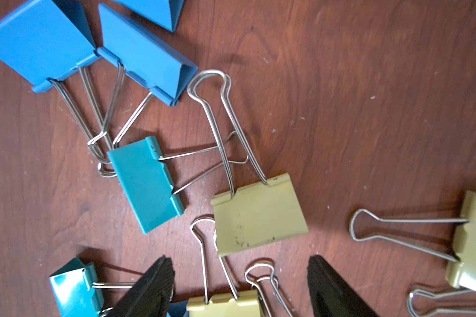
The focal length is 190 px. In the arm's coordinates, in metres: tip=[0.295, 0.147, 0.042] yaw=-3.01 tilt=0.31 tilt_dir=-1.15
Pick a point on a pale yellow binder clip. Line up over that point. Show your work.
Pale yellow binder clip: at (274, 209)
Going straight down, the gripper lands at: (245, 251)
Offset right in the image ≈ 0.016 m
Offset up in the image ≈ 0.020 m
Image right, in the arm's axes = (cos(yaw), sin(yaw)) = (cos(-3.01), sin(-3.01)) = (-0.991, -0.131)
Image up, in the arm's axes = (-sin(yaw), cos(yaw)) = (0.131, -0.991)
Move = offset right * image right + offset up * image up = 0.016 * (-0.991, -0.131) + 0.020 * (0.131, -0.991) = (-0.013, -0.022) m
New position = tip + move = (0.295, 0.147) + (-0.013, -0.022) = (0.282, 0.125) m
Length of the move = sqrt((-0.013)^2 + (-0.022)^2) = 0.026 m
Already lined up (within 0.02 m)? 0.026 >= 0.02, so no
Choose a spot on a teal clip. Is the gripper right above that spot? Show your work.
Teal clip: at (80, 300)
Going straight down, the gripper lands at: (245, 251)
Offset right in the image ≈ -0.115 m
Offset up in the image ≈ -0.048 m
Image right, in the arm's axes = (cos(yaw), sin(yaw)) = (cos(-3.01), sin(-3.01)) = (-0.991, -0.131)
Image up, in the arm's axes = (-sin(yaw), cos(yaw)) = (0.131, -0.991)
Move = offset right * image right + offset up * image up = -0.115 * (-0.991, -0.131) + (-0.048) * (0.131, -0.991) = (0.108, 0.063) m
New position = tip + move = (0.295, 0.147) + (0.108, 0.063) = (0.403, 0.210) m
Length of the move = sqrt(0.108^2 + 0.063^2) = 0.125 m
Lined up (within 0.02 m)? 0.125 >= 0.02, so no
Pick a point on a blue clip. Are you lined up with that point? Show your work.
Blue clip: at (41, 39)
Going straight down, the gripper lands at: (245, 251)
Offset right in the image ≈ -0.112 m
Offset up in the image ≈ 0.107 m
Image right, in the arm's axes = (cos(yaw), sin(yaw)) = (cos(-3.01), sin(-3.01)) = (-0.991, -0.131)
Image up, in the arm's axes = (-sin(yaw), cos(yaw)) = (0.131, -0.991)
Move = offset right * image right + offset up * image up = -0.112 * (-0.991, -0.131) + 0.107 * (0.131, -0.991) = (0.125, -0.091) m
New position = tip + move = (0.295, 0.147) + (0.125, -0.091) = (0.420, 0.056) m
Length of the move = sqrt(0.125^2 + (-0.091)^2) = 0.155 m
Lined up (within 0.02 m)? 0.155 >= 0.02, so no
